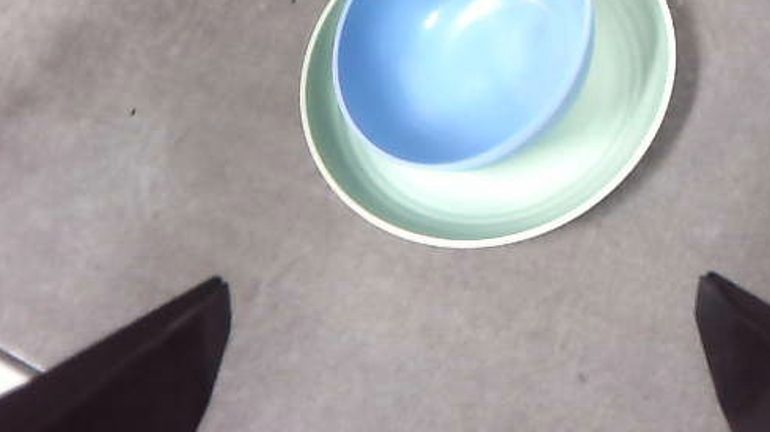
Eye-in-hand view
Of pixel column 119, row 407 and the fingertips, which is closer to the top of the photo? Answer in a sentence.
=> The fingertips are nearer the top of the photo than pixel column 119, row 407.
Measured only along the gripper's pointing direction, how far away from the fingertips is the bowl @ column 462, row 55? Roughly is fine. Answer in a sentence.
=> The forward offset of the bowl @ column 462, row 55 from the gripper's fingertips along the gripper's axis is 11 inches.
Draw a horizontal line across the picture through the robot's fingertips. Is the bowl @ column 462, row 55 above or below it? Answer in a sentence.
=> In the picture, the bowl @ column 462, row 55 is above the robot's fingertips.
